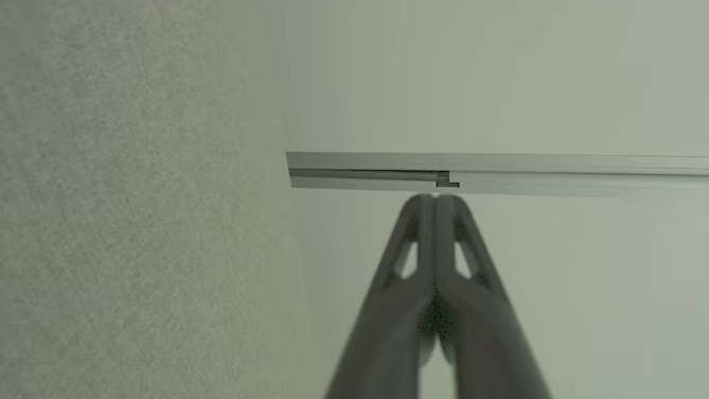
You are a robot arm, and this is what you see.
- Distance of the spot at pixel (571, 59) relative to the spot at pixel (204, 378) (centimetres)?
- 55.3 cm
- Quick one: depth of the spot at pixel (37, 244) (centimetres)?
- 18.3 cm.
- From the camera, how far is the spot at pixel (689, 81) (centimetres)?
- Roughly 59.6 cm.
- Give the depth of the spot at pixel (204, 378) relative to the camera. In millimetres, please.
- I'd say 278 mm.
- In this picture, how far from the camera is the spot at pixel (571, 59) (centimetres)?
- I'd estimate 61.7 cm.
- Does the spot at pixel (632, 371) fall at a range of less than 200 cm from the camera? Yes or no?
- yes
